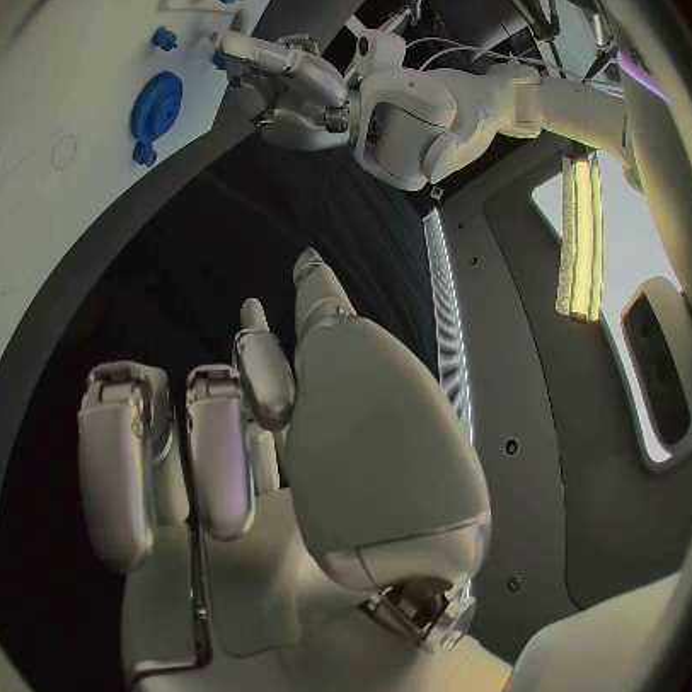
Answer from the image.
Compute the norm of the vector from pixel (314, 234) to pixel (382, 254). [meters] Tell me briefly.
It comes to 0.68 metres.
Please tell me the depth of pixel (314, 234) as seen from the camera. [meters] Tell me briefly.
It's 0.98 metres away.
Which lies at the greater depth: pixel (326, 241) or pixel (166, 181)? Tell me briefly.
Pixel (326, 241) is farther.
Which is nearer to us in this shot, pixel (386, 244) or pixel (498, 396)? Tell me briefly.
I'd say pixel (498, 396).
What's the distance between pixel (498, 396) and pixel (326, 241) (meters)? Tell me briefly.
approx 1.31 metres
At what distance from the camera does pixel (382, 254) appear (meters)? Tell me briefly.
Roughly 1.53 metres from the viewpoint.
